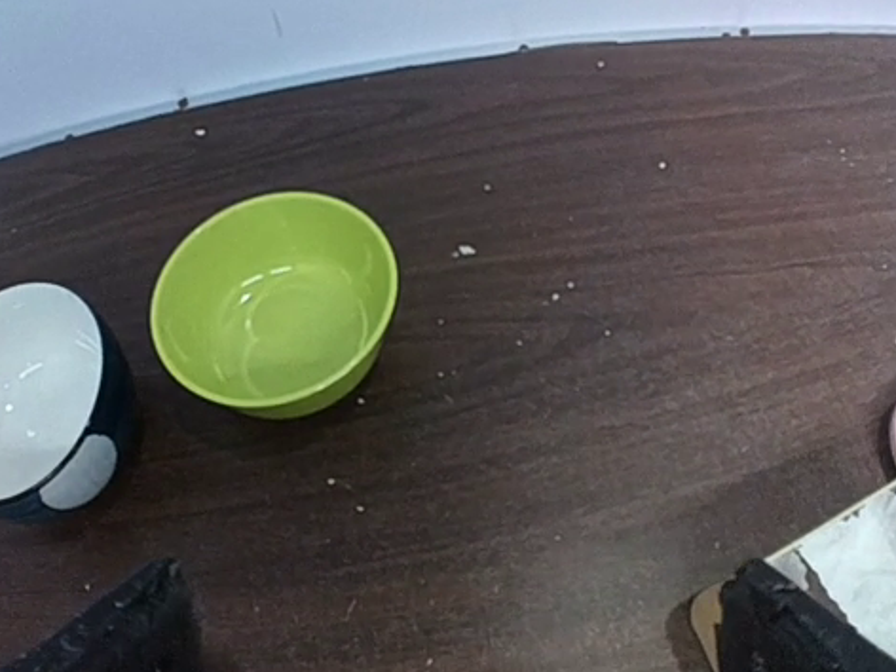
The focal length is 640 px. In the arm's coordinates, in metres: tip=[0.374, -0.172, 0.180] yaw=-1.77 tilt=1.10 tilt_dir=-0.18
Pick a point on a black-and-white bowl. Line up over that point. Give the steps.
Black-and-white bowl: pixel (18, 399)
Where the gripper would land: (471, 666)
Gap right in the image: about -0.226 m
Gap up in the image: about 0.098 m
Image right, in the arm's axes = (cos(yaw), sin(yaw)) = (cos(-1.77), sin(-1.77)) = (-0.198, -0.980)
Image up, in the arm's axes = (-sin(yaw), cos(yaw)) = (0.980, -0.198)
Move = gap right * image right + gap up * image up = -0.226 * (-0.198, -0.980) + 0.098 * (0.980, -0.198) = (0.141, 0.202) m
Goal = tip + move = (0.374, -0.172) + (0.141, 0.202) = (0.515, 0.030) m
Length of the move = sqrt(0.141^2 + 0.202^2) = 0.246 m
Lined up to begin with (within 0.02 m)? 0.246 >= 0.02, so no
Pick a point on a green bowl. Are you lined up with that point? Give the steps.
Green bowl: pixel (276, 300)
Where the gripper would land: (471, 666)
Gap right in the image: about -0.098 m
Gap up in the image: about 0.169 m
Image right, in the arm's axes = (cos(yaw), sin(yaw)) = (cos(-1.77), sin(-1.77)) = (-0.198, -0.980)
Image up, in the arm's axes = (-sin(yaw), cos(yaw)) = (0.980, -0.198)
Move = gap right * image right + gap up * image up = -0.098 * (-0.198, -0.980) + 0.169 * (0.980, -0.198) = (0.185, 0.063) m
Goal = tip + move = (0.374, -0.172) + (0.185, 0.063) = (0.559, -0.109) m
Length of the move = sqrt(0.185^2 + 0.063^2) = 0.195 m
Lined up (within 0.02 m)? 0.195 >= 0.02, so no
